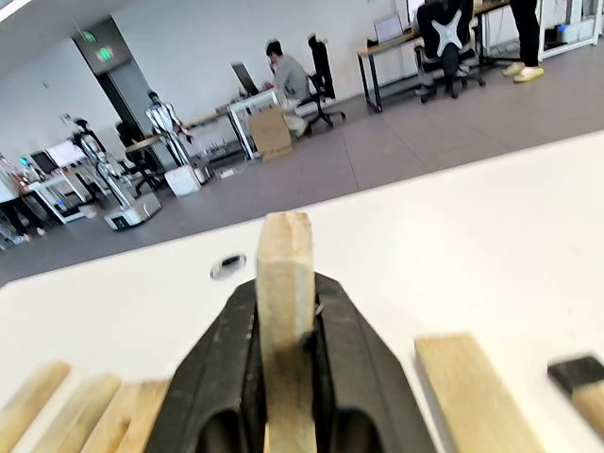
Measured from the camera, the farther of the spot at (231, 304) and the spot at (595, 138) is the spot at (595, 138).
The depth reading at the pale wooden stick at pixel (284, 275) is 6.3 centimetres.
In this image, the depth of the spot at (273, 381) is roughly 6.9 centimetres.
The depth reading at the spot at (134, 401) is 21.9 centimetres.
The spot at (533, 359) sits 17.3 centimetres from the camera.
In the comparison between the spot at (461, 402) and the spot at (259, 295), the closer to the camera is the spot at (259, 295).
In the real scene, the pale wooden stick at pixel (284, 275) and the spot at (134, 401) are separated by 22.4 centimetres, point to point.
